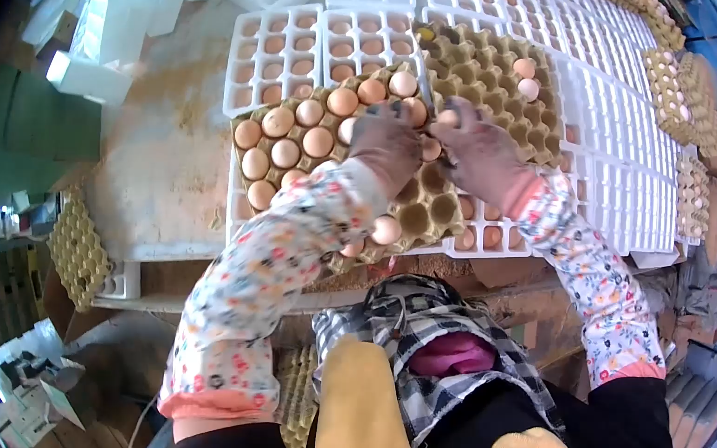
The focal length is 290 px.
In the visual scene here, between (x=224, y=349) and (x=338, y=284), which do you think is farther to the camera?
(x=338, y=284)

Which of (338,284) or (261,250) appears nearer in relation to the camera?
(261,250)

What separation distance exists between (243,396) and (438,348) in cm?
18.8

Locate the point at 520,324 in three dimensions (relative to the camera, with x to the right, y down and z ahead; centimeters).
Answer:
(90.5, 55.2, 133.5)

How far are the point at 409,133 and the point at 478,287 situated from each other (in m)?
0.44

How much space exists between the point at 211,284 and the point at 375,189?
0.17 metres

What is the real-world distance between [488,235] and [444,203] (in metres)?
0.15

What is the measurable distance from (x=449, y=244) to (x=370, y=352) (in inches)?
11.94

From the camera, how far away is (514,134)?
0.43 metres

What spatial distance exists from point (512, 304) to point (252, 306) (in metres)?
1.58

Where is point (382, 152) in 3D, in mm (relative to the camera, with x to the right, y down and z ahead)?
(25, -74, 289)

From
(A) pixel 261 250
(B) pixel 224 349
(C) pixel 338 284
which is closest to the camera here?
(B) pixel 224 349

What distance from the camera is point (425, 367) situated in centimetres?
23.9

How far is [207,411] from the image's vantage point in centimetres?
13.4

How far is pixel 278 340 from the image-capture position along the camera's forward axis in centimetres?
122.4

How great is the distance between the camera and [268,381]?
18.1 cm

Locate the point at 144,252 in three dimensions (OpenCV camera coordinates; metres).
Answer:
(-0.511, 0.056, 0.537)

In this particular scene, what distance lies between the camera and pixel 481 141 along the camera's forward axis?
0.909ft

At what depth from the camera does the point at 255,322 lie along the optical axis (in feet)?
0.65

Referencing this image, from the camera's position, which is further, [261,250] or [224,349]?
[261,250]

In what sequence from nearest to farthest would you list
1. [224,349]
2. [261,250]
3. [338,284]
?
[224,349], [261,250], [338,284]

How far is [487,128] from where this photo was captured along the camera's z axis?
11.18 inches

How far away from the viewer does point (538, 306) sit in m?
1.44
